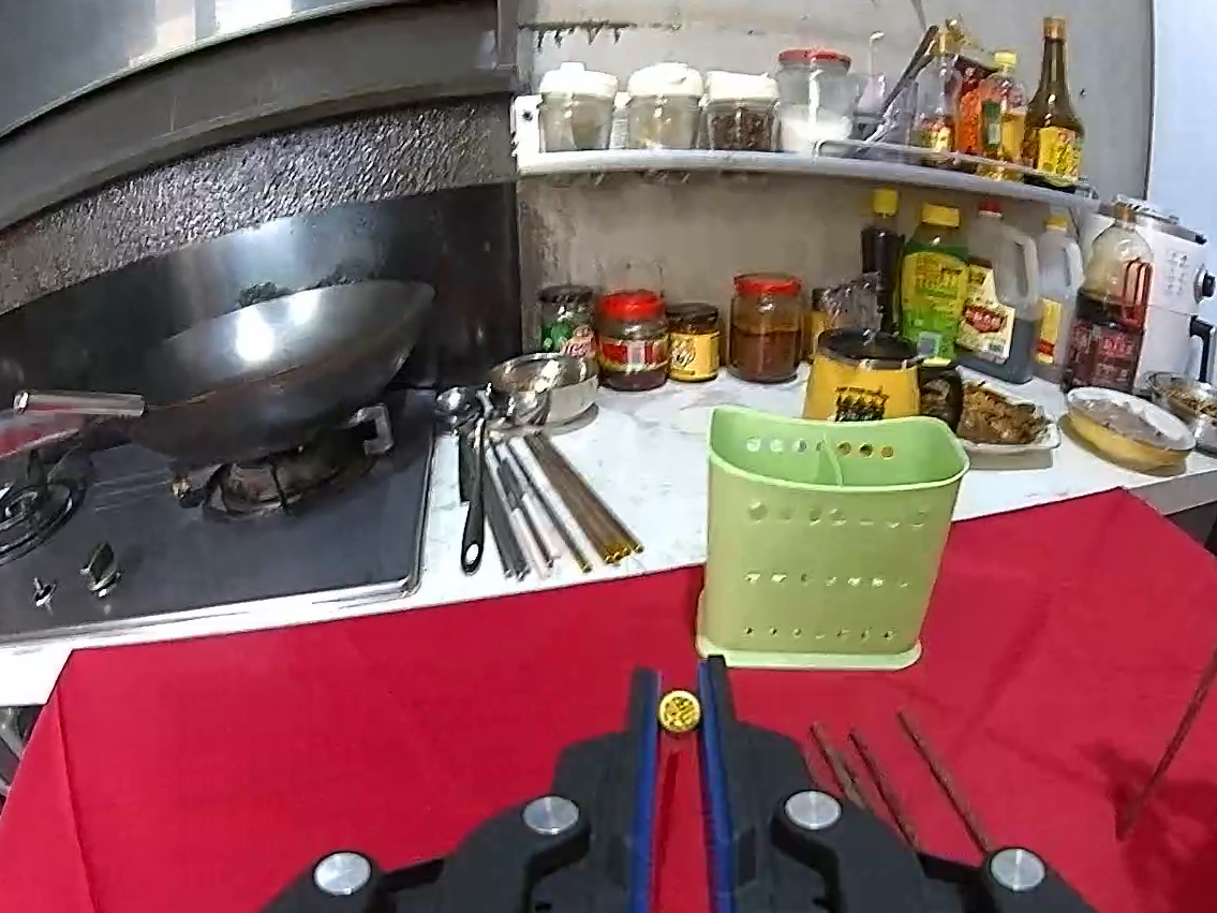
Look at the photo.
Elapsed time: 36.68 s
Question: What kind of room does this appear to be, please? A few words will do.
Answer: A home kitchen

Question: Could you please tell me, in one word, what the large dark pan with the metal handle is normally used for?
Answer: Cooking

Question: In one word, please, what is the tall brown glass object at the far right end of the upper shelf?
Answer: Bottle

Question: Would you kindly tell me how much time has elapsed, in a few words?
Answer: 36.68 seconds

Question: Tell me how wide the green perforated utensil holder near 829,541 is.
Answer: Around 13.3 cm.

